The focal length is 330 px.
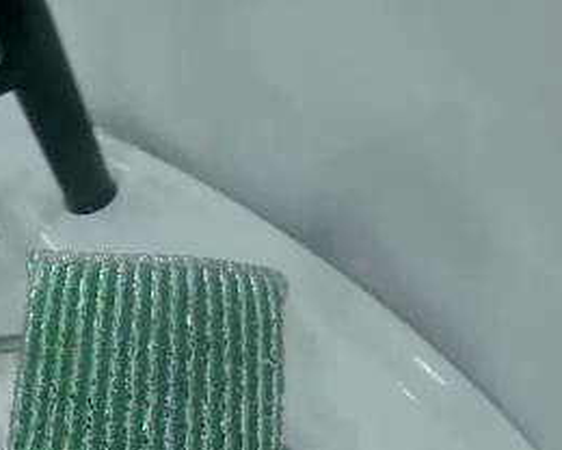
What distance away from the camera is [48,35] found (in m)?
0.159

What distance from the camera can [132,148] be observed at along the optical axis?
0.282m

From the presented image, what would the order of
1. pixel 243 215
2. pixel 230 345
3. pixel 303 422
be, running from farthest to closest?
1. pixel 243 215
2. pixel 303 422
3. pixel 230 345

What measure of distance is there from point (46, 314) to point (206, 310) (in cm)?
4.5

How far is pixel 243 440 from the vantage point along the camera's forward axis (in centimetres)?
7.1

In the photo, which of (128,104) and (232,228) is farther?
(128,104)

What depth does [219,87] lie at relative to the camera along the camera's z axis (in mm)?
226

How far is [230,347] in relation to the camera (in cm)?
8.5

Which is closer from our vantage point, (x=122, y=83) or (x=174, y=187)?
(x=174, y=187)

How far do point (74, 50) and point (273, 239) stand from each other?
0.308 meters

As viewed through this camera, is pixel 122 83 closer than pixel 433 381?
No

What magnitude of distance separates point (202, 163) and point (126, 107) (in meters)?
0.110

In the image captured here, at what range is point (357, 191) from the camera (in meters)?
0.197

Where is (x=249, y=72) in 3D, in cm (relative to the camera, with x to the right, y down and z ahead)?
(-1.4, -9.2, 20.6)

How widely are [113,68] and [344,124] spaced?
0.231m

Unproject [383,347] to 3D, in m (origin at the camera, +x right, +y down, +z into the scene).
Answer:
(0.057, 0.061, 0.176)

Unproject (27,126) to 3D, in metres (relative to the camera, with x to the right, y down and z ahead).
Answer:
(-0.296, -0.147, 0.335)

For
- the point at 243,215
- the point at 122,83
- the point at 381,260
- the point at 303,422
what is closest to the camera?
the point at 303,422

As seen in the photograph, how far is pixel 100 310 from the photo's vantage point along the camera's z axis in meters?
0.074

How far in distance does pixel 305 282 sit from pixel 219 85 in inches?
5.50

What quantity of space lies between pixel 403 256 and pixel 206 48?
0.172 metres

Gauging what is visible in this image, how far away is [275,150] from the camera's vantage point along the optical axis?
0.733ft

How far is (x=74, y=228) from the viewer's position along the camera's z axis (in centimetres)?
22.1
